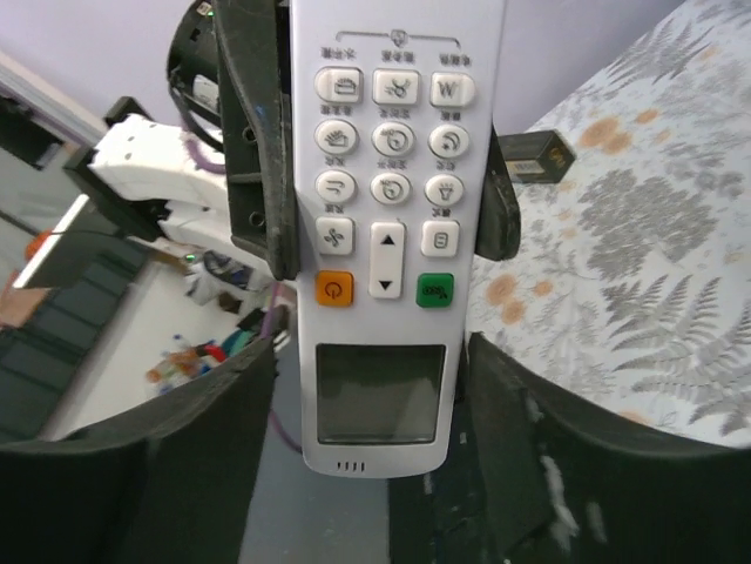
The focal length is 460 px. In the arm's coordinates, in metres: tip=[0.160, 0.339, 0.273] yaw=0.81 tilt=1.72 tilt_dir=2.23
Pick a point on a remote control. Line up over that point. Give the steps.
Remote control: at (387, 235)
Spot straight below the gripper: below the picture
Gap right in the picture ≈ 0.035 m
Gap up in the picture ≈ -0.008 m (measured parallel to the ground, though from here the point appears above the landing spot)
Picture right, in the arm's axes = (cos(yaw), sin(yaw)) = (cos(0.81), sin(0.81)) = (0.689, 0.724)
Picture up, in the arm's axes = (-sin(yaw), cos(yaw)) = (-0.724, 0.689)
Move = gap right · picture right + gap up · picture up = 0.035 · (0.689, 0.724) + (-0.008) · (-0.724, 0.689) = (0.030, 0.020) m
Goal = tip + move = (0.160, 0.339) + (0.030, 0.020) = (0.190, 0.359) m
Distance to move = √(0.030² + 0.020²) = 0.036 m
Lined up before moving (within 0.02 m)? 0.036 ≥ 0.02, so no
